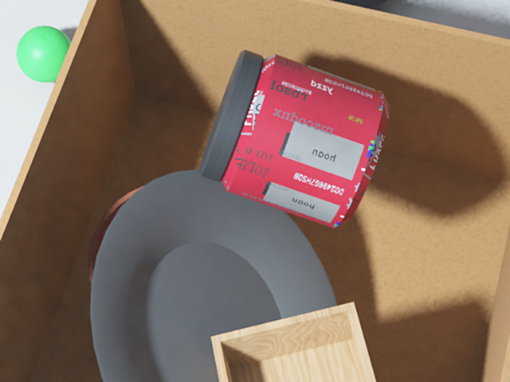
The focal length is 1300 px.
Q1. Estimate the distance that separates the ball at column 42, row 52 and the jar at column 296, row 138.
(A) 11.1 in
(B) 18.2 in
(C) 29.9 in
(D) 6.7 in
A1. A

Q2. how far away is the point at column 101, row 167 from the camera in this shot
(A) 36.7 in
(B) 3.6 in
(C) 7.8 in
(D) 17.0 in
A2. A

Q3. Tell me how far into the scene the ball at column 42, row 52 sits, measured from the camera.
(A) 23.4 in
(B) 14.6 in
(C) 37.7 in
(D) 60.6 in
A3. C

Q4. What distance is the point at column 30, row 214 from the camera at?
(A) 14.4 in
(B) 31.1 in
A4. B

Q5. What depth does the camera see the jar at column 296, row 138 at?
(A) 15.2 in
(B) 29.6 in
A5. B

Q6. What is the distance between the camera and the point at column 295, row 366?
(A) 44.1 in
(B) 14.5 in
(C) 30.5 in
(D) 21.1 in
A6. C

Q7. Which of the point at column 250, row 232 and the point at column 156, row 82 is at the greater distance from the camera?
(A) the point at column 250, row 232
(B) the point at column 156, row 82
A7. B

